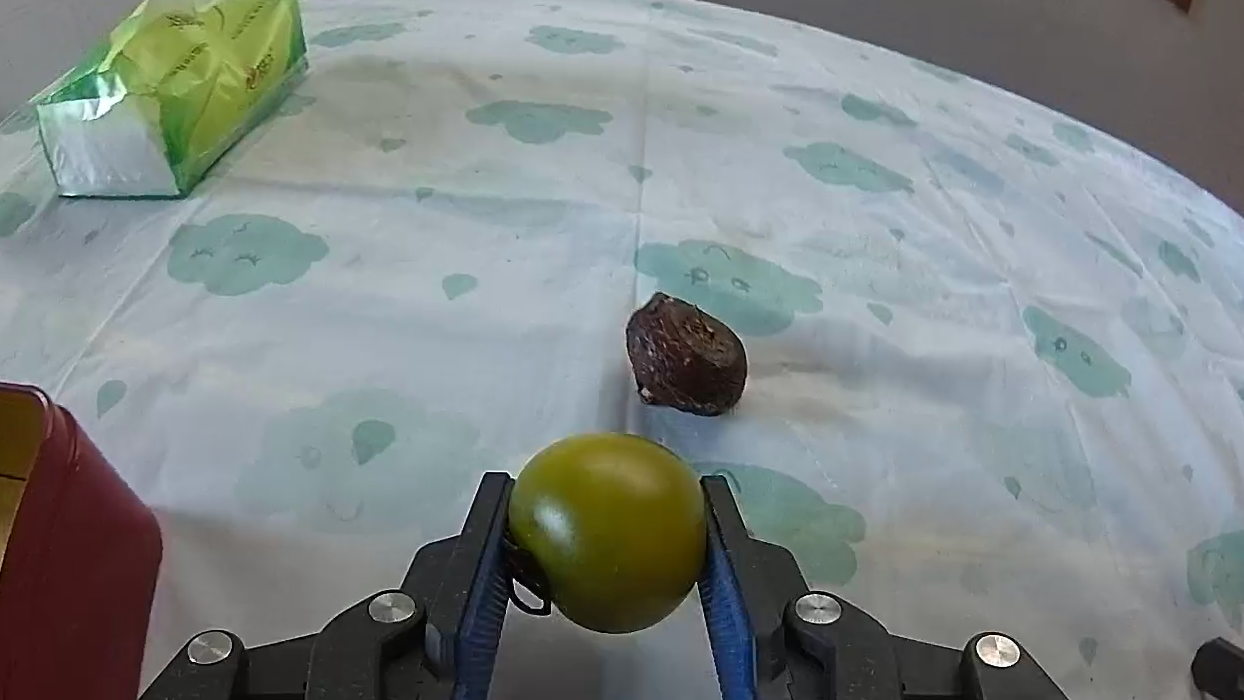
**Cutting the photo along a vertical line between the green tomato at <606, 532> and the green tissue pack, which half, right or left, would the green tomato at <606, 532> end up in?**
Right.

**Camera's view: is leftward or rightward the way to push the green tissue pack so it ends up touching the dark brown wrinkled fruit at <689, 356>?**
Rightward.

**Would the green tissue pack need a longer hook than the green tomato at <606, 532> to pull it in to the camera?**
Yes.

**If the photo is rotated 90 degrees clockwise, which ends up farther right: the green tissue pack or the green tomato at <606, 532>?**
The green tissue pack.

